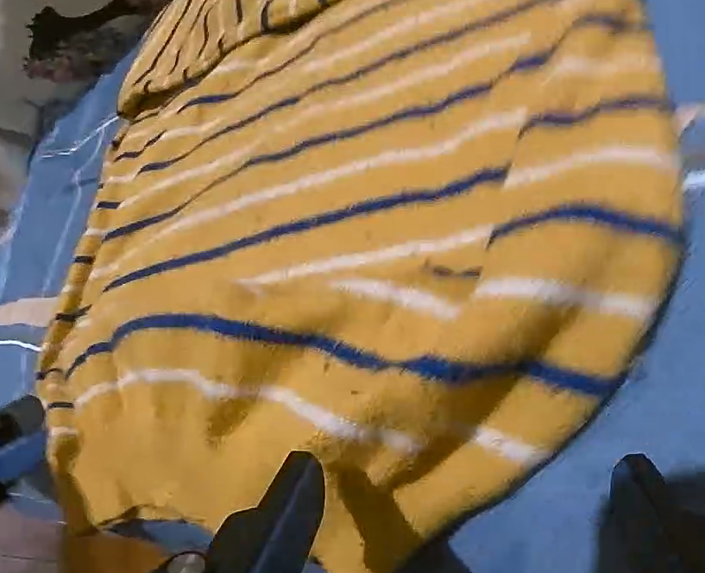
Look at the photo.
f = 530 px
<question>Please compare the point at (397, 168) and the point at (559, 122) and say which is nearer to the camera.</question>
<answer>The point at (559, 122)</answer>
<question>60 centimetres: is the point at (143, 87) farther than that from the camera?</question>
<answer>No</answer>
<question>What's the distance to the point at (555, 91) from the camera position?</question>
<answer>14.0 centimetres</answer>
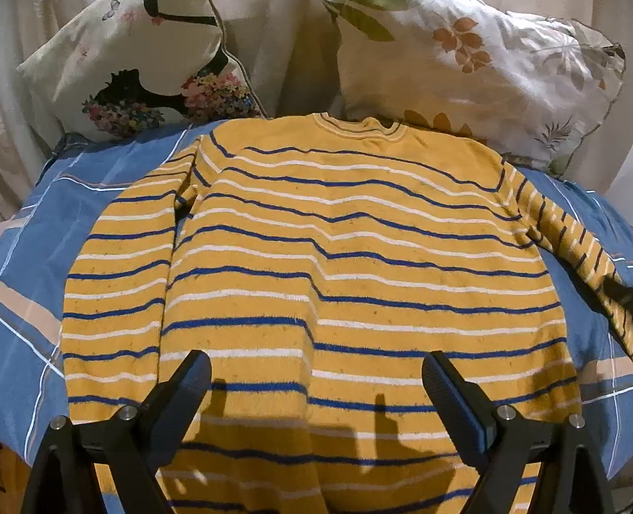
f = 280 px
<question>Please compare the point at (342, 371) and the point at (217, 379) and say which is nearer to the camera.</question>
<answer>The point at (217, 379)</answer>
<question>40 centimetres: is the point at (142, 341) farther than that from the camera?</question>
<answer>No</answer>
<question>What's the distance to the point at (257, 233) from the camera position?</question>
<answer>21.7 centimetres</answer>
